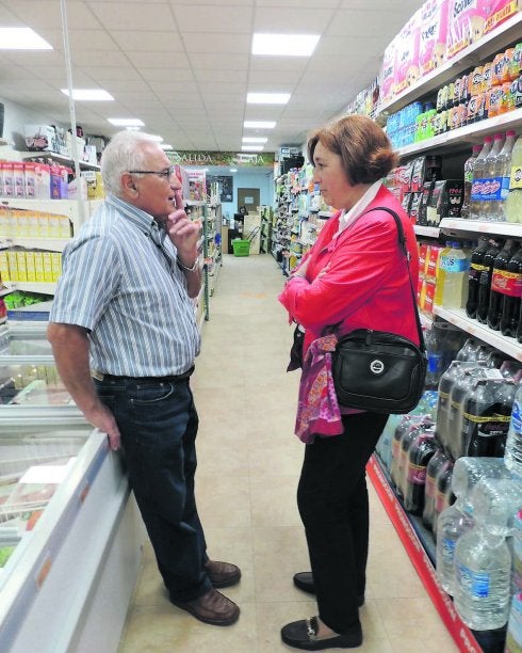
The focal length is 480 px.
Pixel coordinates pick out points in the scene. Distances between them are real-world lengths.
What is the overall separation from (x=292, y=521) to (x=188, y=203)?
3.57m

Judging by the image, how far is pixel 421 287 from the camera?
2.84 m

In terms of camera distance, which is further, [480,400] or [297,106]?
[297,106]

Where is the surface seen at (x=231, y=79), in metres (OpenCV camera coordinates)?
(-0.49, -4.10, 7.96)

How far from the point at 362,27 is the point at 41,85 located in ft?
19.5

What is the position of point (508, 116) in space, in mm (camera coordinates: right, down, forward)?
(953, -806, 1841)

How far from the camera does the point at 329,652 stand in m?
1.92

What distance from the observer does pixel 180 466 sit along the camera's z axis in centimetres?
180

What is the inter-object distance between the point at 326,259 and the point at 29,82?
8.85 metres

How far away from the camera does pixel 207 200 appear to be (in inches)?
337

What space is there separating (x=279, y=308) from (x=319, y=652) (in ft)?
21.8

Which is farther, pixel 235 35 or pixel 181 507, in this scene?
pixel 235 35

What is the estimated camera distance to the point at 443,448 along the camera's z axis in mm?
2312

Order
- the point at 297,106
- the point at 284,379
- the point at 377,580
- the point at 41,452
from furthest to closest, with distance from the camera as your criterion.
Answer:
1. the point at 297,106
2. the point at 284,379
3. the point at 377,580
4. the point at 41,452

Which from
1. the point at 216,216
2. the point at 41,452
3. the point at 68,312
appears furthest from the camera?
the point at 216,216

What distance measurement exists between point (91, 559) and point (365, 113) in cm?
403

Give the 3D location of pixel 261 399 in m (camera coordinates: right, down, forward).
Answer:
(0.00, 0.68, 4.45)

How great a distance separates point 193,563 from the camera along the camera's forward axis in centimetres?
197

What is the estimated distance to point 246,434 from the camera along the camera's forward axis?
3.74 metres

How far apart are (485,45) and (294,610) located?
266 centimetres

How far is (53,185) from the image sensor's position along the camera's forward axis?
4082mm

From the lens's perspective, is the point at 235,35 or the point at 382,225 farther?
the point at 235,35

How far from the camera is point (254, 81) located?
809 cm
